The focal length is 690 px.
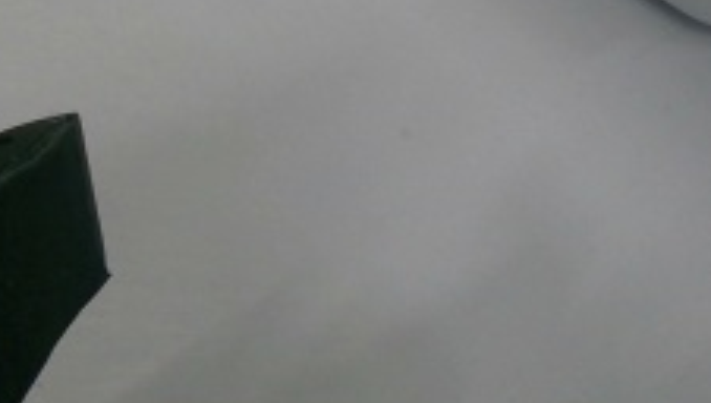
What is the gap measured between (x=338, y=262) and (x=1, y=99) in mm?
86

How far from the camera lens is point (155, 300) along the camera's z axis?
5.25 inches

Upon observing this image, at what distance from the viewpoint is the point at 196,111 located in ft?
0.517

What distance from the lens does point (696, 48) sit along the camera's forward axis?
18.4 centimetres

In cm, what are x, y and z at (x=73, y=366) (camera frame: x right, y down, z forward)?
(-5.1, 3.0, 12.6)

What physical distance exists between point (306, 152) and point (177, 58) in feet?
0.137

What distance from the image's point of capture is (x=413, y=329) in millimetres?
135

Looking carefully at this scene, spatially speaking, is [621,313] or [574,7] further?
[574,7]

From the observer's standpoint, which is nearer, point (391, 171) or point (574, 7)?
point (391, 171)

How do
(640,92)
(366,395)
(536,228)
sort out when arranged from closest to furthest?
(366,395), (536,228), (640,92)

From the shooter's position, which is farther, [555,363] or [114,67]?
[114,67]

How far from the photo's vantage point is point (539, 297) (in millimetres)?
141

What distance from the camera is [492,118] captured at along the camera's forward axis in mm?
165

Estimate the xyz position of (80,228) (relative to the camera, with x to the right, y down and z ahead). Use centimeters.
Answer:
(-3.5, 0.3, 8.9)

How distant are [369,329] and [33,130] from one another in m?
0.073

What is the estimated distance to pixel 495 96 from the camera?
168 mm

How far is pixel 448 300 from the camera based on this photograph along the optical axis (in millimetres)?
139

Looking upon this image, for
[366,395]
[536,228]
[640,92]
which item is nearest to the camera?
[366,395]

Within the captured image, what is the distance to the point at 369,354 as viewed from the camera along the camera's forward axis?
132mm

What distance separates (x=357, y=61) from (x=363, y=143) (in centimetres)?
2.5

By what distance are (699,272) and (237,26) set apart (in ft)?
0.405

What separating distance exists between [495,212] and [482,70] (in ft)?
0.137

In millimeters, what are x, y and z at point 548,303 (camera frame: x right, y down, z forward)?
(40, 21, 140)
